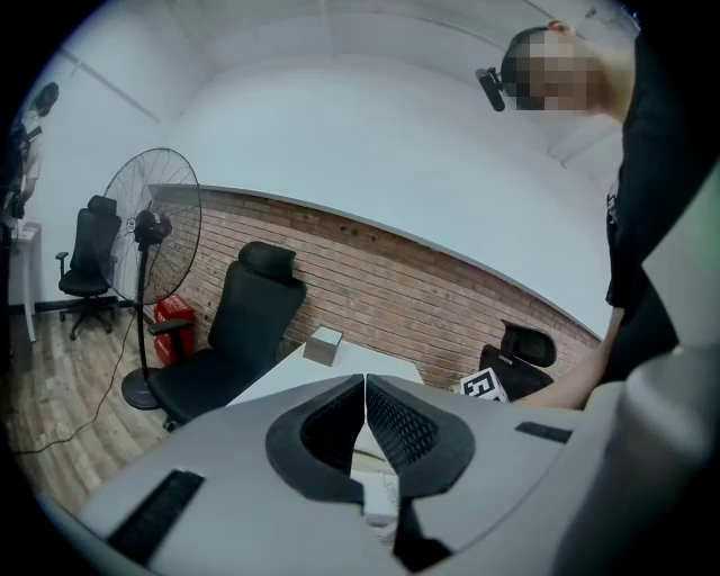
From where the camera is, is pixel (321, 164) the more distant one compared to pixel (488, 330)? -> No.
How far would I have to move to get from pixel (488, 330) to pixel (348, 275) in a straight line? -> About 99.0 cm.
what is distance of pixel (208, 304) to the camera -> About 100.2 cm.
